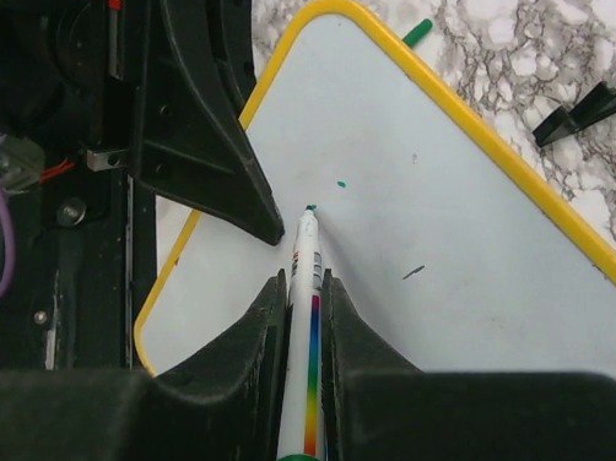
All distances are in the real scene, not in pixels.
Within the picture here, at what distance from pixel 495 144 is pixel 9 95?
368mm

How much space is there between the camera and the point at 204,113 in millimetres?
211

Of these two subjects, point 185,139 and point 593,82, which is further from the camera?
point 593,82

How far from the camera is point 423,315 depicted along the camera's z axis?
0.179 meters

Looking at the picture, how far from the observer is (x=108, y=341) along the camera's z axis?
1.379 feet

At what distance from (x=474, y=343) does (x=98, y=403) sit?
0.503 ft

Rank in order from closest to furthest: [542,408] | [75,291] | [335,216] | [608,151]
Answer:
1. [542,408]
2. [335,216]
3. [608,151]
4. [75,291]

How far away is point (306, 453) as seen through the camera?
3.45 inches

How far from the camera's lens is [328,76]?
0.183 meters

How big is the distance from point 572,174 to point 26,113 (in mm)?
443

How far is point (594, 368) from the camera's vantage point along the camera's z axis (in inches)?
5.58

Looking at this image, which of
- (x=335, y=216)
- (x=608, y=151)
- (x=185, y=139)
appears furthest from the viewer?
(x=608, y=151)

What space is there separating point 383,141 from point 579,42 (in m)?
0.354

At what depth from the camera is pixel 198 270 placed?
274mm

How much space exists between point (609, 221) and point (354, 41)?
29.3 centimetres

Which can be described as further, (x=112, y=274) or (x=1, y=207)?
(x=112, y=274)

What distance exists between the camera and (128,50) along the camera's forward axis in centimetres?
20.6

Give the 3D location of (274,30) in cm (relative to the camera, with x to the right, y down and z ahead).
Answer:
(-3.5, -20.9, 50.1)

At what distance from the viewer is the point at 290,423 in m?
0.093

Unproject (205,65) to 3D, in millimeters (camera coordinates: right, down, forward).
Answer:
(-44, -72, 210)

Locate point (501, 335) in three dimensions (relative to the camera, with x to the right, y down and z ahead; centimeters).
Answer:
(6.5, 3.5, 15.9)

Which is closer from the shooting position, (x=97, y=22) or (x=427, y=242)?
(x=427, y=242)

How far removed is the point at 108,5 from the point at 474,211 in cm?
17.1
